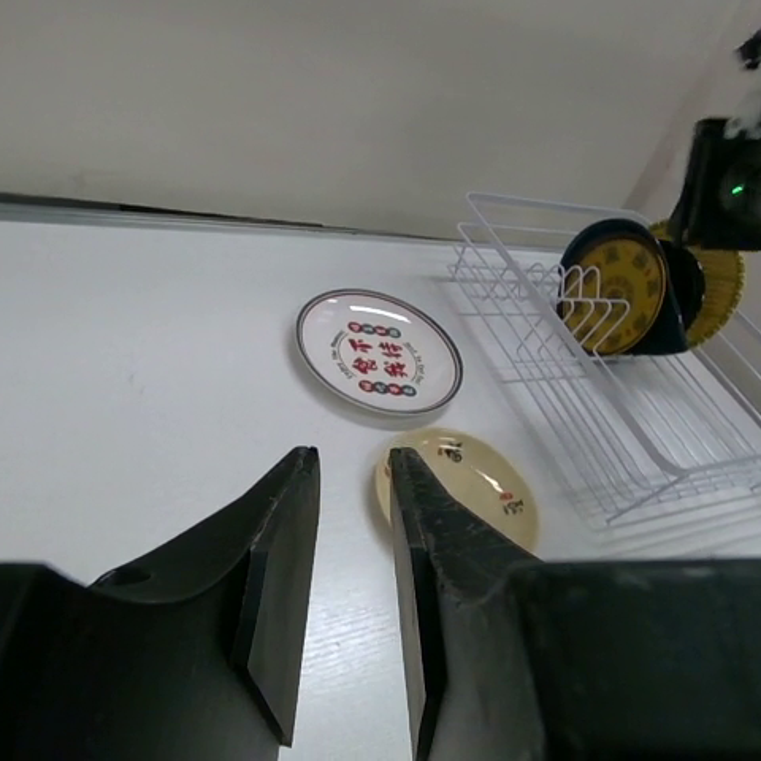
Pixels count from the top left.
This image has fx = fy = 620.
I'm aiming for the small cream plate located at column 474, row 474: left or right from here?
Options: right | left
right
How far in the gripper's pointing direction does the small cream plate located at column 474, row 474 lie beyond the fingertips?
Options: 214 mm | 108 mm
214 mm
